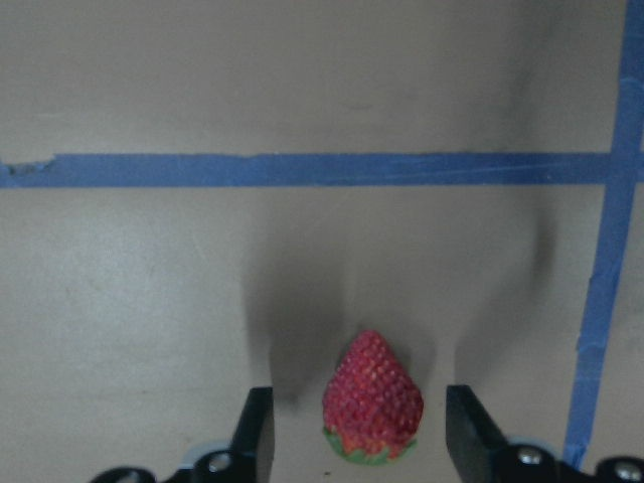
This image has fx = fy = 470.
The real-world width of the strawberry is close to 0.03 m.
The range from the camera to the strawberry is 0.14 m.
